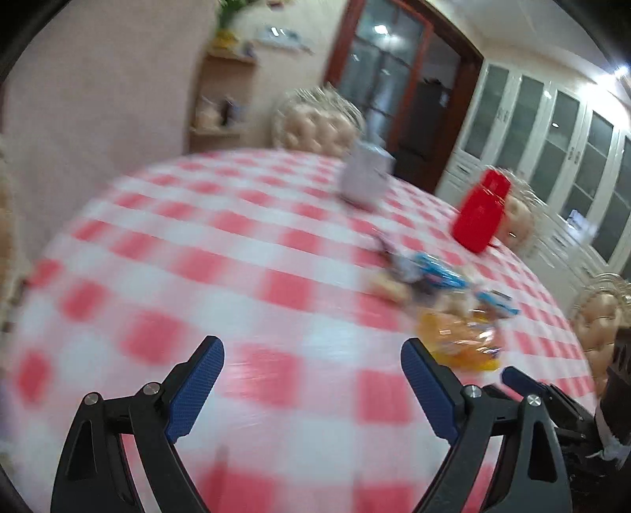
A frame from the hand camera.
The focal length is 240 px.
[request] Tell me whether the red container located at (479, 211) is closer to the camera than pixel (422, 277).
[reply] Nope
[request] More than 21 cm between the camera and pixel (331, 436)?
[reply] Nope
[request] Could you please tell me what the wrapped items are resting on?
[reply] On the checked tablecloth
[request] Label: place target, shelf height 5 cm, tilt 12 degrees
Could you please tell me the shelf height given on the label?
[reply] The shelf height on the label is 5 cm.
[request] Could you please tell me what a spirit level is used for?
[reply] A spirit level is used to check whether a surface is perfectly horizontal or vertical.
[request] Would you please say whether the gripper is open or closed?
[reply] Open
[request] How far is the pale carton located at (365, 180) from me, looking through this camera?
[reply] 48.3 cm from the camera.
[request] What's the z-distance of the snacks located at (458, 312) from the camera?
[reply] The depth is 24.9 cm.
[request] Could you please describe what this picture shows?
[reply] A gripper is held over a dining table with a checked cloth, on which there are some wrapped items, a red container and a pale container, with tufted chairs and glass-fronted cabinets behind.
